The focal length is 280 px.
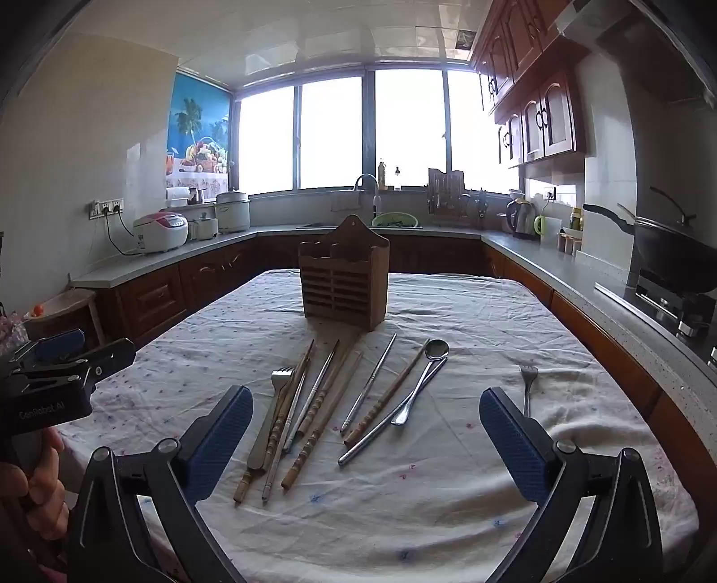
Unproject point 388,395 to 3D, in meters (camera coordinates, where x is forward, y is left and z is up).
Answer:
(0.299, -0.027, -0.098)

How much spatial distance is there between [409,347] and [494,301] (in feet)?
0.966

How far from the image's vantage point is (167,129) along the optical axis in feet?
4.070

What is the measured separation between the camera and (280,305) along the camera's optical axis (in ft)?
1.878

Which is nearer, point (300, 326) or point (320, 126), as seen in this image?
point (300, 326)

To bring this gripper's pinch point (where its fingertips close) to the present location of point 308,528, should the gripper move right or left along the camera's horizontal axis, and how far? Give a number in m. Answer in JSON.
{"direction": "left", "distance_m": 0.042}

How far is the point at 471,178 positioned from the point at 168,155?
2407mm

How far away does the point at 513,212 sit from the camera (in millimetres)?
1443

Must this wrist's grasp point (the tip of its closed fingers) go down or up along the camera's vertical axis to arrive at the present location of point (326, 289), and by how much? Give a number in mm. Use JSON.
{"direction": "up", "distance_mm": 69}

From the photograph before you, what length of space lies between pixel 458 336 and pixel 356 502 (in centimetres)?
32.1

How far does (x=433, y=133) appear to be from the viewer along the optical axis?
1924mm

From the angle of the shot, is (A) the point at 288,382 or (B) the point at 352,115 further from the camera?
(B) the point at 352,115

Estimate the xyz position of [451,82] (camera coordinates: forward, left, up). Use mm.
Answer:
(1705, -748, 1944)

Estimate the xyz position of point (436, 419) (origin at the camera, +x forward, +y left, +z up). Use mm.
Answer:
(262, -75, -115)

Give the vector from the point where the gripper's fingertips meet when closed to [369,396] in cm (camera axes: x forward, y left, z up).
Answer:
(17.5, -0.5, -6.4)

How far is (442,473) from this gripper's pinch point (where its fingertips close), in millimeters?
140

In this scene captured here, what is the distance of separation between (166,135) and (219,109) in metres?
0.874

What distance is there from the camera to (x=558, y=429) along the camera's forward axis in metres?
0.215

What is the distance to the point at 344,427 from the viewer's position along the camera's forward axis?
0.831 feet

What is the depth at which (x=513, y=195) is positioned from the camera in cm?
183.2

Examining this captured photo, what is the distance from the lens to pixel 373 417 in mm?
269

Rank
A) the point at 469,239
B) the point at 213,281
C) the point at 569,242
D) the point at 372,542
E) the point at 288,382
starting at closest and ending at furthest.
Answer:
1. the point at 372,542
2. the point at 288,382
3. the point at 569,242
4. the point at 213,281
5. the point at 469,239

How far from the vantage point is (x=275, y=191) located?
2.257 meters

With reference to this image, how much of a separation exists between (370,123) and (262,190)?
117.7cm

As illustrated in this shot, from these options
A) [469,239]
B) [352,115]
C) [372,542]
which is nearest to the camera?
[372,542]

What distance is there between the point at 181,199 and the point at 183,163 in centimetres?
37.9
